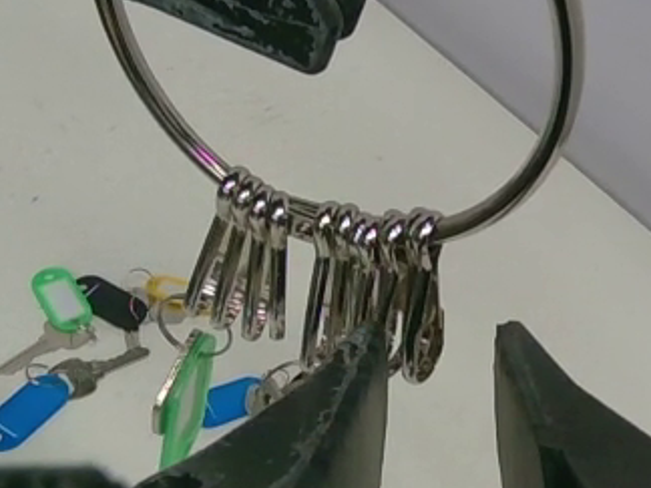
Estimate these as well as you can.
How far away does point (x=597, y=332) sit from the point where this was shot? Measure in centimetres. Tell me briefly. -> From the lens, point (x=597, y=332) is about 55.6 centimetres away.
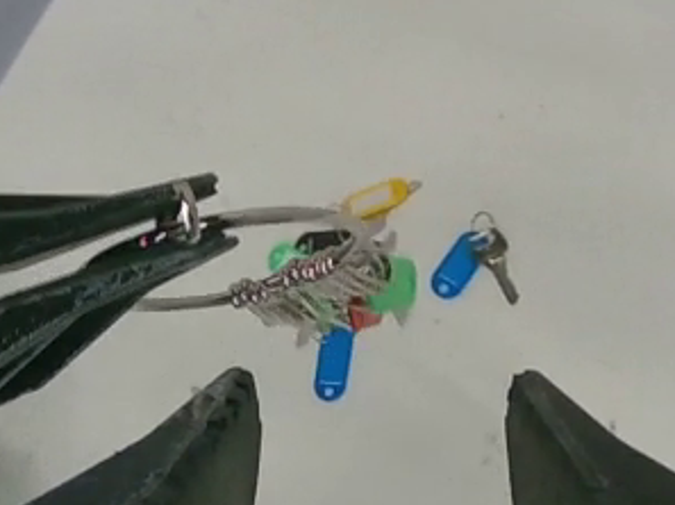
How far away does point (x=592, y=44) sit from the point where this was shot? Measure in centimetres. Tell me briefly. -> From the lens, point (x=592, y=44) is about 57.7 centimetres away.
